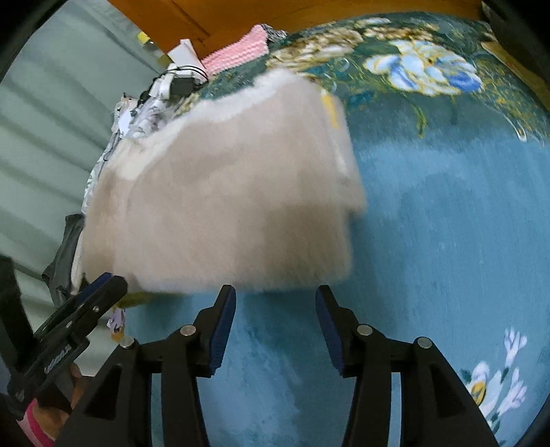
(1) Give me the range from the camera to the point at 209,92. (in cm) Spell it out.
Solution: Forty-one centimetres.
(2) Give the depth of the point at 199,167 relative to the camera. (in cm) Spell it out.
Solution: Fourteen centimetres.
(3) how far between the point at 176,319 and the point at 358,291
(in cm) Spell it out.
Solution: Twenty-one centimetres.
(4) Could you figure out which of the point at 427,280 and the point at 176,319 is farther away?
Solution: The point at 176,319.
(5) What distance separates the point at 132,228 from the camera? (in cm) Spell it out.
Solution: Sixteen centimetres.
